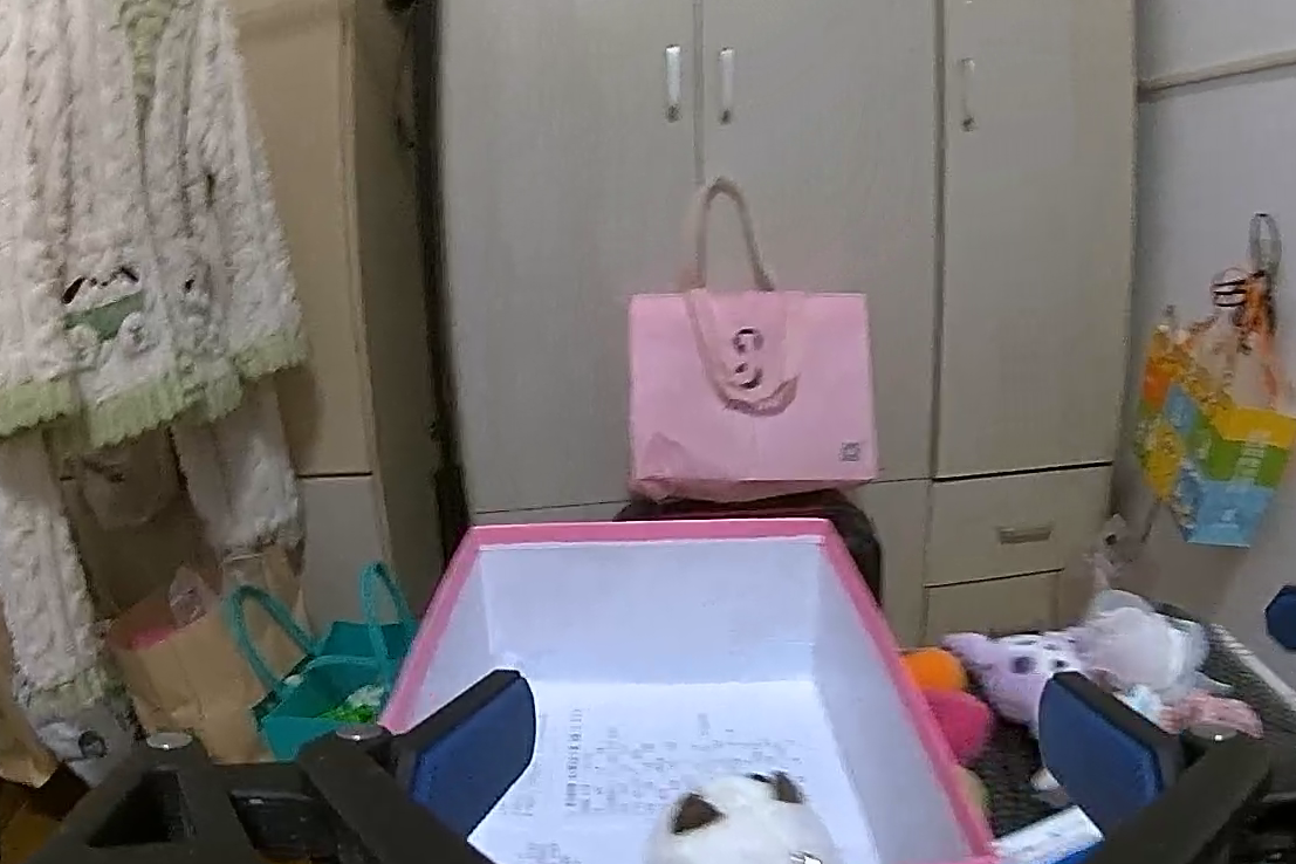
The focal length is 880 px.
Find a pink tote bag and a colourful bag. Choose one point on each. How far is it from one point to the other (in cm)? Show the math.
Pink tote bag: pixel (751, 391), depth ≈ 111.8 cm
Colourful bag: pixel (341, 683), depth ≈ 107.3 cm
Offset in the image plane ≈ 68.7 cm
Depth offset = 111.8 − 107.3 = 4.5 cm
Total distance = √(offset in the image plane² + depth offset²) = √(68.7² + 4.5²) = 68.8 cm
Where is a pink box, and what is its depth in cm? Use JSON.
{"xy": [679, 656], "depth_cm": 51.3}
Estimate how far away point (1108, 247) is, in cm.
129.2
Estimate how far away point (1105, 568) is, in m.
1.37
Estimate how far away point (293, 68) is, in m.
1.04
